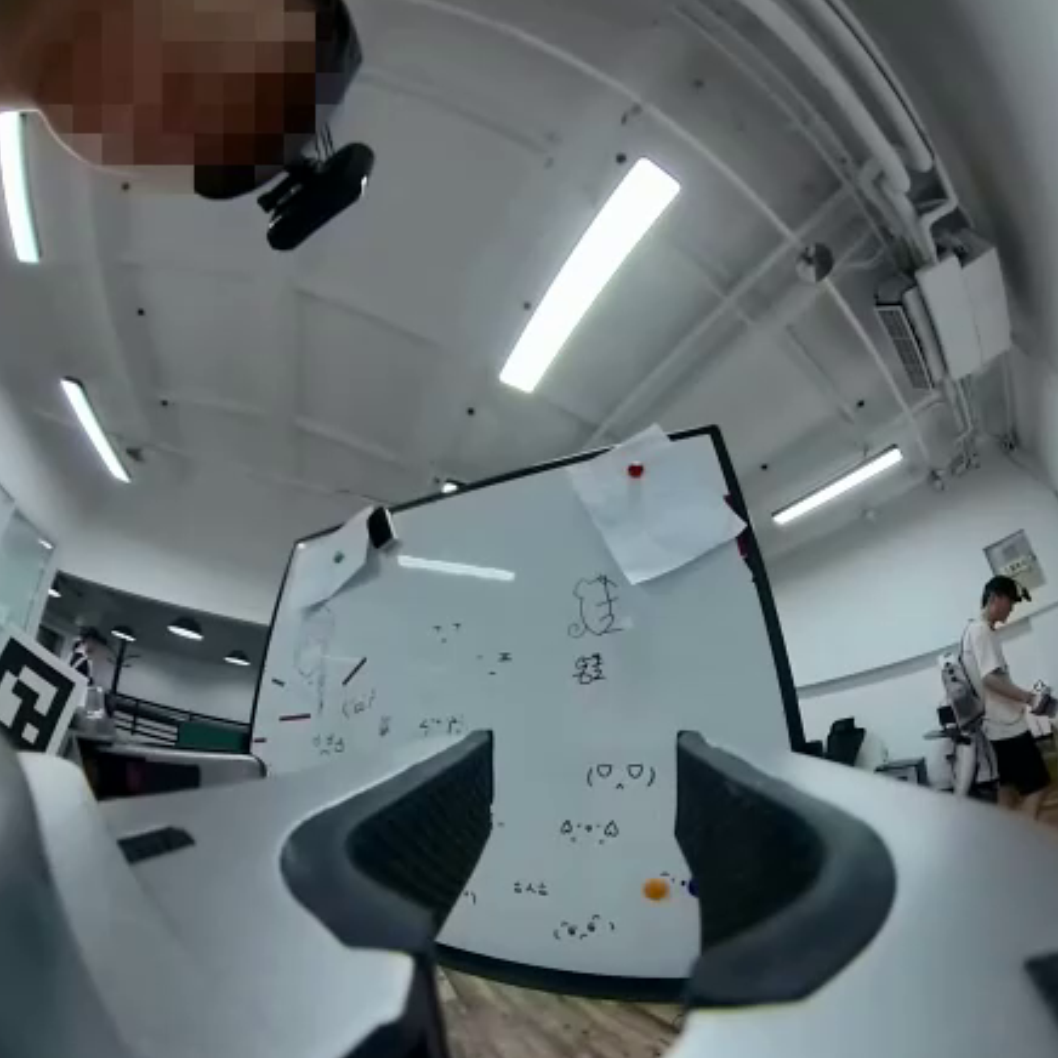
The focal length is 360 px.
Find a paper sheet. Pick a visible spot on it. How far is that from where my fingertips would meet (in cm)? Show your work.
Where the fingertips would meet: at (557, 724), depth ≈ 10.7 cm
Paper sheet: at (661, 515), depth ≈ 62.1 cm
Forward = object depth - fingertip depth = 62.1 - 10.7 = 51.4 cm
Right of the fingertips ≈ 14.7 cm
Down from the fingertips ≈ -11.7 cm
Distance = √(forward² + right² + down²) = √(51.4² + 14.7² + (-11.7)²) = 54.7 cm
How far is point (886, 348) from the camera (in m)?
1.912
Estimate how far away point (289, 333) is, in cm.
216.3
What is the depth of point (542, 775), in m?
0.485
